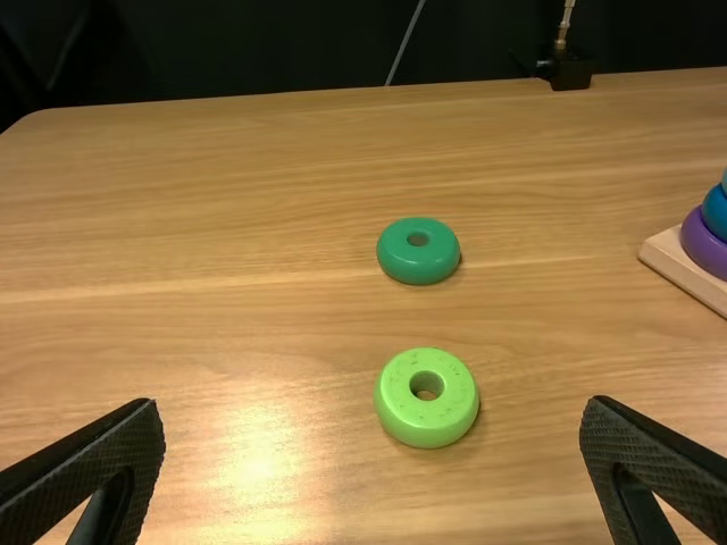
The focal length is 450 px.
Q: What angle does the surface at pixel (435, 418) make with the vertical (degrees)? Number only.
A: 86
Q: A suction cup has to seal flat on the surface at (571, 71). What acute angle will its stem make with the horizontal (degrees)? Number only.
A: 8
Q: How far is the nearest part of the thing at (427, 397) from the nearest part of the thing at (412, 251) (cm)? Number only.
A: 6.7
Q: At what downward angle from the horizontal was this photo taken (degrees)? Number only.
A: 42
